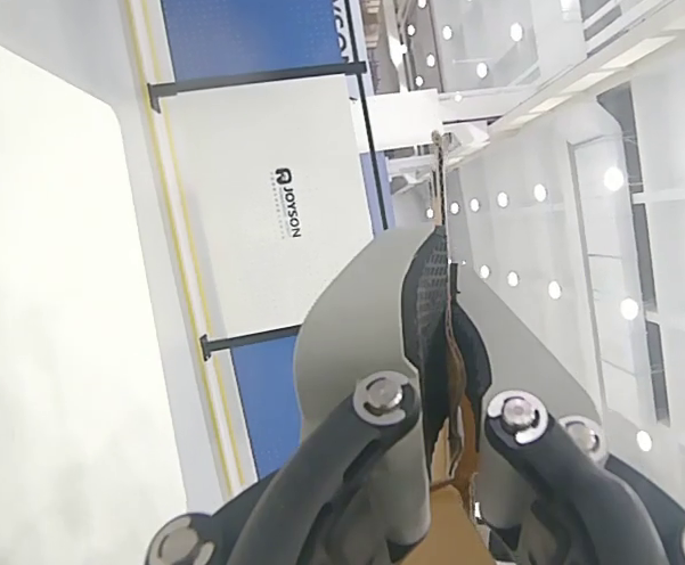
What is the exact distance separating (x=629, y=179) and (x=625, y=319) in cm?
155.4

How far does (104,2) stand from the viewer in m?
2.62

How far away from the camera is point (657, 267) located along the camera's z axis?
5040mm

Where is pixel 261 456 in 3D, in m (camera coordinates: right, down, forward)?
(-0.469, 1.025, 3.372)

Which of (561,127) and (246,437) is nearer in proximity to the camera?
(246,437)

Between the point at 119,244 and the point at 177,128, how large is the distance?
2665mm

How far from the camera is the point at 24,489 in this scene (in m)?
0.44

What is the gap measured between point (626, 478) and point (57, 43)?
2432mm

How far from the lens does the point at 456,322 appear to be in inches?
4.53

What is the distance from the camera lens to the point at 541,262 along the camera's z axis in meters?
6.91

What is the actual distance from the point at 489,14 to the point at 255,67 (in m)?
4.06

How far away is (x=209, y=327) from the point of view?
3.28m

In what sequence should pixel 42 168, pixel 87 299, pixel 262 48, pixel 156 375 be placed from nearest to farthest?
pixel 42 168
pixel 87 299
pixel 156 375
pixel 262 48

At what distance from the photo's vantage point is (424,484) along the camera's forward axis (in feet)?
0.31

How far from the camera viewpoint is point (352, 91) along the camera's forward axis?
3173 mm

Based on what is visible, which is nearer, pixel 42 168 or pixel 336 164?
pixel 42 168

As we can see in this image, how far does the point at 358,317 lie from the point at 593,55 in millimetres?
5577

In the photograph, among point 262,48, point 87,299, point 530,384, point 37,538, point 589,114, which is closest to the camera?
point 530,384

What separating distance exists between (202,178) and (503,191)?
5.01 meters

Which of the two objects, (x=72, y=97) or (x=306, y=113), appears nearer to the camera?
(x=72, y=97)

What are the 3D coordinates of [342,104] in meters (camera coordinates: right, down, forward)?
(-0.001, -1.007, 3.119)

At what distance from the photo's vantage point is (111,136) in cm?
71.8

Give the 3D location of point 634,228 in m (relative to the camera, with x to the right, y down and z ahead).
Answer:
(3.018, -0.567, 5.242)
